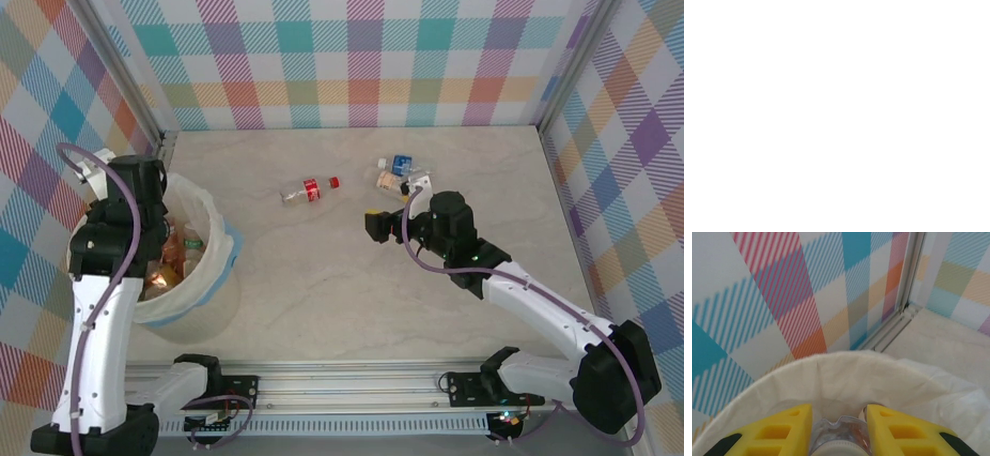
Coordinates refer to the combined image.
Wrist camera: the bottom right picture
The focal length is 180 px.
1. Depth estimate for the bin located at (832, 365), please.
8.1 inches.
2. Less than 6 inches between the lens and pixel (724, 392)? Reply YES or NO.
NO.
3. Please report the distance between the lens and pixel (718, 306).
8.9 inches.
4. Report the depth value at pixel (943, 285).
21.9 inches.
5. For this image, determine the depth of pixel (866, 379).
8.5 inches.
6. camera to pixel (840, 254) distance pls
13.3 inches.
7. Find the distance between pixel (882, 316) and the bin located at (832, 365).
19.2 inches.
